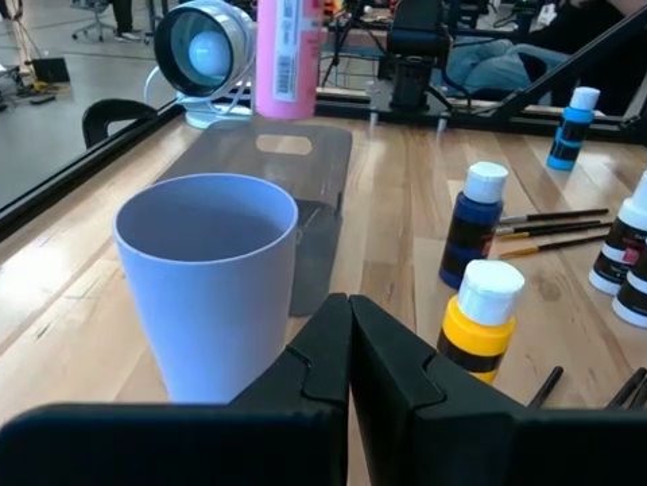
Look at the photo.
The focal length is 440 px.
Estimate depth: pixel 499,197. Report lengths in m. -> Pixel 499,197 sits about 0.319 metres away.
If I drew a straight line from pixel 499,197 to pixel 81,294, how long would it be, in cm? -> About 32.1 centimetres apart.
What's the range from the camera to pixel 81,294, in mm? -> It's roughly 327 millimetres from the lens.
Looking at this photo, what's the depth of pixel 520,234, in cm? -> It's roughly 43.5 centimetres from the lens.
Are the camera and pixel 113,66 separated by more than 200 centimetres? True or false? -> true
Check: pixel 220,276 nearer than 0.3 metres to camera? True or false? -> true
